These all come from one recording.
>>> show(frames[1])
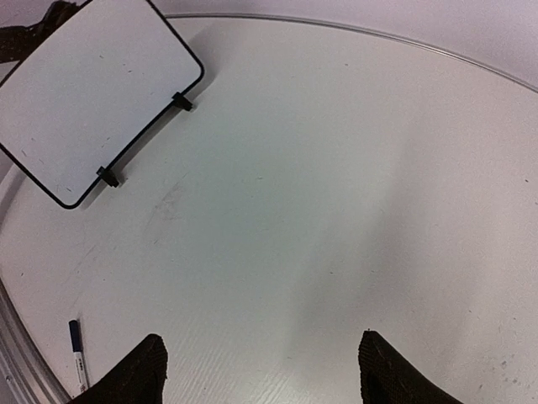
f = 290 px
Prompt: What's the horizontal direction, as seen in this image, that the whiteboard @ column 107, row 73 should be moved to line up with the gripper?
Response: right

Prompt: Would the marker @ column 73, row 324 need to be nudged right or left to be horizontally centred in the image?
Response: right

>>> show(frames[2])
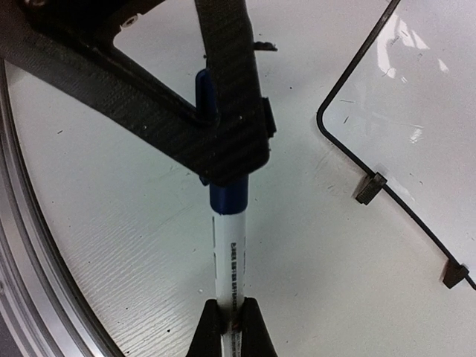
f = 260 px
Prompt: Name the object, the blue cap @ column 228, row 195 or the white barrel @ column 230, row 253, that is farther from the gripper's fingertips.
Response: the blue cap

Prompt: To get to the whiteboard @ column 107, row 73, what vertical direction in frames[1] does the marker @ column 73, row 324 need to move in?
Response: up

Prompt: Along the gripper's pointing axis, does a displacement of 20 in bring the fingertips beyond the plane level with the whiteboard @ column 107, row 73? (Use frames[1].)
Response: yes

